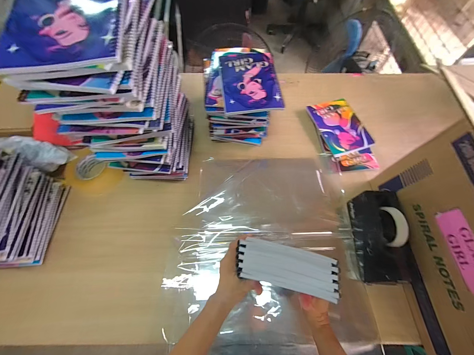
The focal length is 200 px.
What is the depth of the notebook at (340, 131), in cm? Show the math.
Edge pixels: (327, 102), (354, 151)
Real size ≈ 18.1 cm
Size in the image = sqrt((354 - 327)^2 + (151 - 102)^2) = 56 px
Distance from the camera = focal length * real size / size in the image = 200 * 18.1 / 56 = 64.6 cm
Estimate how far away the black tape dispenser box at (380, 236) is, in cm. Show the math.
Edge pixels: (372, 190), (388, 283)
Real size ≈ 21.4 cm
Size in the image = sqrt((388 - 372)^2 + (283 - 190)^2) = 94 px
Distance from the camera = focal length * real size / size in the image = 200 * 21.4 / 94 = 45.5 cm
